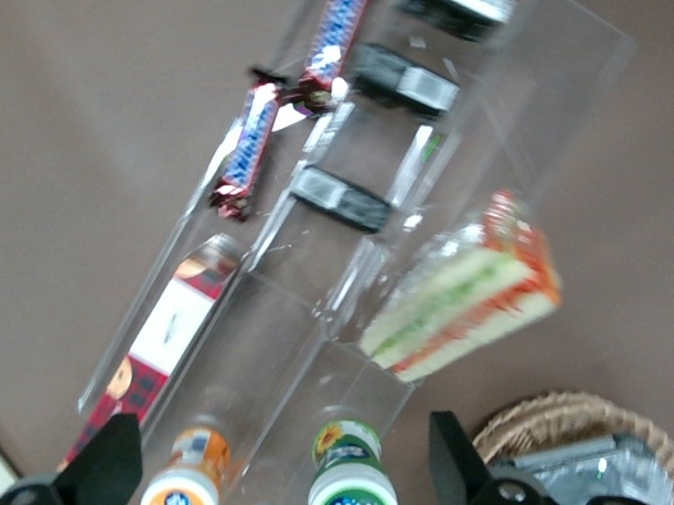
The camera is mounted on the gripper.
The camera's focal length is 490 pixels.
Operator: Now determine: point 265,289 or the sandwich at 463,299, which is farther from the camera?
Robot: point 265,289
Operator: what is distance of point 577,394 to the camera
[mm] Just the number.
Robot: 504
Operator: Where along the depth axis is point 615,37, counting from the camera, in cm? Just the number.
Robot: 48.1
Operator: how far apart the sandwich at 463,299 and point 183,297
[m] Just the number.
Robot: 0.226
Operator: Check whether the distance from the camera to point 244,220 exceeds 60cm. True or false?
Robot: false
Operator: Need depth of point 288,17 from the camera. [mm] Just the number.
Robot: 471
